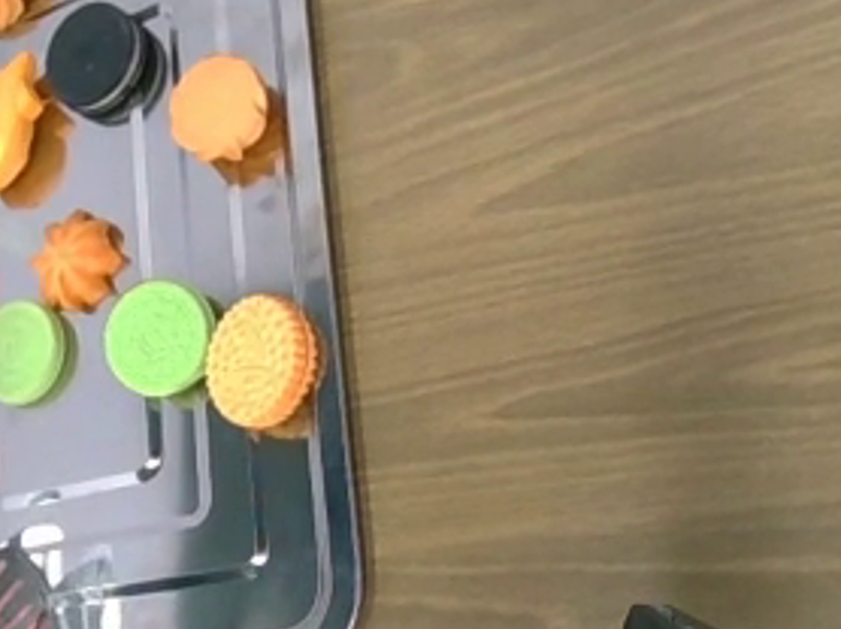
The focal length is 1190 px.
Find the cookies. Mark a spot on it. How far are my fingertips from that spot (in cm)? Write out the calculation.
Where the fingertips would meet: at (274, 628), depth ≈ 14.9 cm
Cookies: at (158, 337), depth ≈ 45.5 cm
Ahead = object depth - fingertip depth = 45.5 - 14.9 = 30.6 cm
Right of the fingertips ≈ -4.7 cm
Down from the fingertips ≈ -7.7 cm
Straight-line distance = √(ahead² + right² + down²) = √(30.6² + (-4.7)² + (-7.7)²) = 31.9 cm
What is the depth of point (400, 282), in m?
0.42
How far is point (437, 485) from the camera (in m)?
0.41
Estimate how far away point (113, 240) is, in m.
0.49
